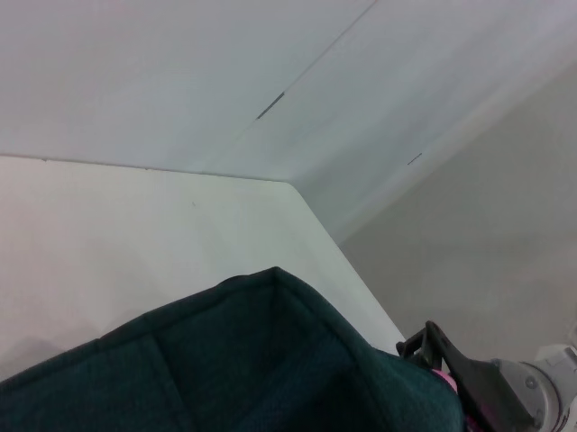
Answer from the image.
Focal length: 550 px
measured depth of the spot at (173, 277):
0.51m
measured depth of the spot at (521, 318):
1.39m
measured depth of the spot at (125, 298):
0.44m
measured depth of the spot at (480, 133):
1.36m
